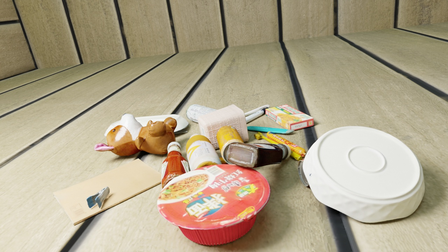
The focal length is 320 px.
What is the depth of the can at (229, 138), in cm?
75.9
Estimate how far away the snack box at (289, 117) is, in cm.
96.2
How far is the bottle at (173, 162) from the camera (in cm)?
73.2
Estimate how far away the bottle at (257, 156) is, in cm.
67.1
